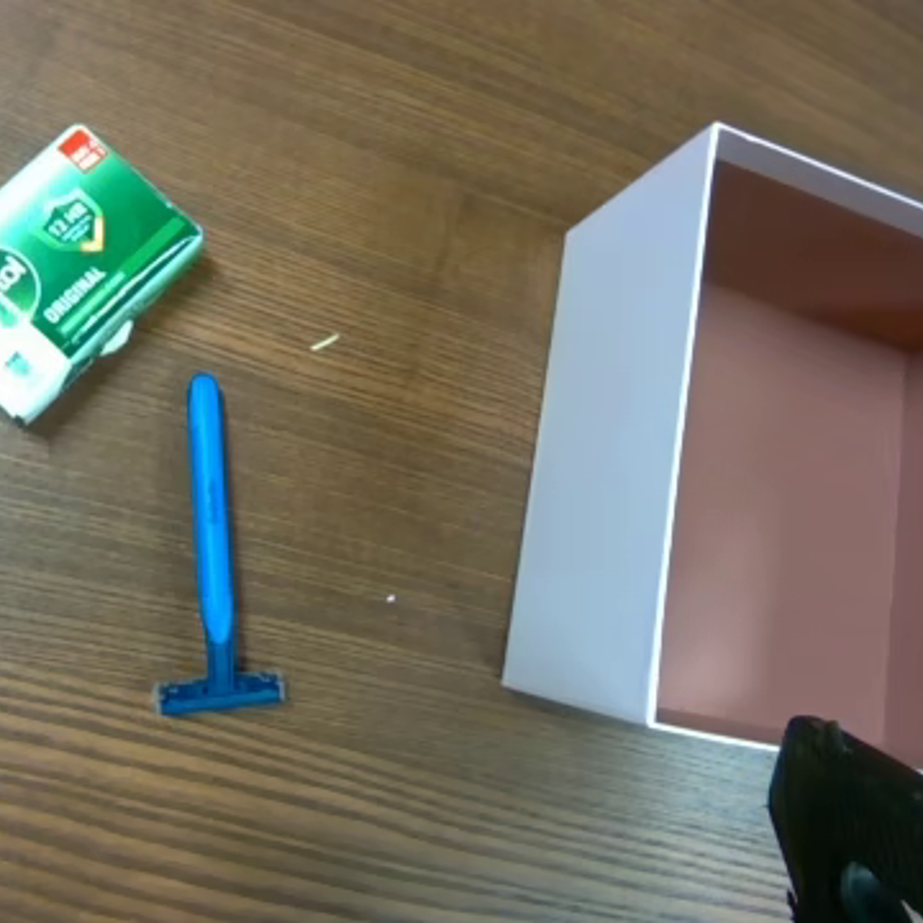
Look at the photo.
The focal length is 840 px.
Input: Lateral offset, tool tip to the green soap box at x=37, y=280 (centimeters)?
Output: left 10.6 cm
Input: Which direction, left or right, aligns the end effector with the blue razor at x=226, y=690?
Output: left
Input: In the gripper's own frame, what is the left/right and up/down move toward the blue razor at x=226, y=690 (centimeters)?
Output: left 5.0 cm, then down 11.7 cm
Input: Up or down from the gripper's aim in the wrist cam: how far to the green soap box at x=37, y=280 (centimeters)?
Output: up 0.9 cm
